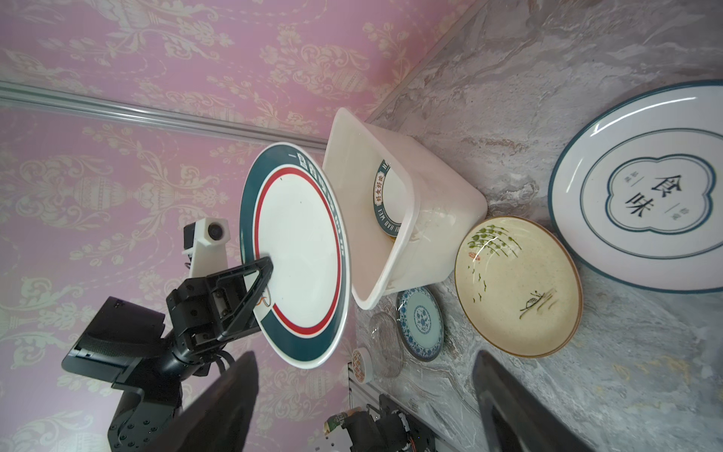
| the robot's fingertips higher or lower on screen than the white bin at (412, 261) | lower |
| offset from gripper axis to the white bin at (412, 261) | 76 mm right, 134 mm down |
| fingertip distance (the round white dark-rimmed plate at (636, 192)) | 336 mm |
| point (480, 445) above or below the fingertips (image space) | below |
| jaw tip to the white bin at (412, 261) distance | 294 mm |
